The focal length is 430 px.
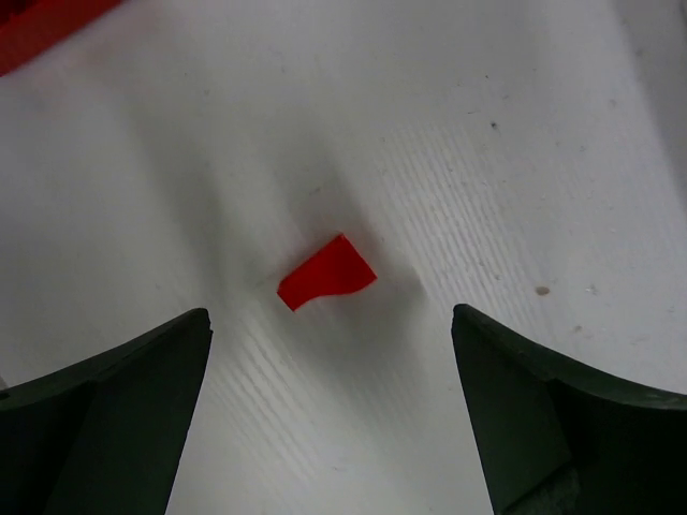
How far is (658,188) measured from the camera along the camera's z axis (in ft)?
0.56

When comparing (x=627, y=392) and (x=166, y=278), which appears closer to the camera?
(x=627, y=392)

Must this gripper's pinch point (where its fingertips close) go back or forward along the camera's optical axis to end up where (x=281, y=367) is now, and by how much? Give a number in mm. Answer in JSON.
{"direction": "forward", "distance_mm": 23}

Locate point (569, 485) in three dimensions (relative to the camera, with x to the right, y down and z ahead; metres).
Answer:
(0.038, 0.039, 0.072)

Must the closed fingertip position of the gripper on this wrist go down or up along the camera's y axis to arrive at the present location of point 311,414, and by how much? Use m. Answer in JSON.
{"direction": "down", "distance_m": 0.045}

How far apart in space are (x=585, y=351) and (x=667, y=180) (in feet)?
0.26

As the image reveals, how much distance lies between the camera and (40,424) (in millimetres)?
66

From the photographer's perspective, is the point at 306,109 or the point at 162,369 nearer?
the point at 162,369

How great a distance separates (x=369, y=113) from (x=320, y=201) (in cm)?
3.7

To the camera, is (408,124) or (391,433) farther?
(391,433)

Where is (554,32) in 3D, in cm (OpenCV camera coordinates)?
(7.8, -8.5, 15.6)

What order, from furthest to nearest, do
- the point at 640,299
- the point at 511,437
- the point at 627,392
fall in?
the point at 640,299 → the point at 511,437 → the point at 627,392

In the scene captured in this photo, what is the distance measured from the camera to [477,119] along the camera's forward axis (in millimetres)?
160

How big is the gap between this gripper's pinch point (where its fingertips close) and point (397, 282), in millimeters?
34

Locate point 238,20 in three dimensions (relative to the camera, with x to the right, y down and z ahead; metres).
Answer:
(-0.037, -0.083, 0.146)

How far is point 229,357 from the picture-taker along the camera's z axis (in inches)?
6.67

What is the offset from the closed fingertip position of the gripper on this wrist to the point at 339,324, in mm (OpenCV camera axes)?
(3, 6, 21)

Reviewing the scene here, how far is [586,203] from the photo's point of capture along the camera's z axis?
6.67 inches

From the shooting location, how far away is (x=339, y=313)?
0.556 ft

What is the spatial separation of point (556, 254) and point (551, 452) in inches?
4.46

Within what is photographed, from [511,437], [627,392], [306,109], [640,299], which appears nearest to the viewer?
[627,392]

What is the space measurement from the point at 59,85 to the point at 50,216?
46mm

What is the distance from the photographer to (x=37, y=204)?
0.15m

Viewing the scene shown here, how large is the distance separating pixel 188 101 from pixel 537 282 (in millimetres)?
152

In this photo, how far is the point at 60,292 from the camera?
15.9 centimetres

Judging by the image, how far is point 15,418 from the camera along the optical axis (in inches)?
2.42

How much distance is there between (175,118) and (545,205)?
145mm
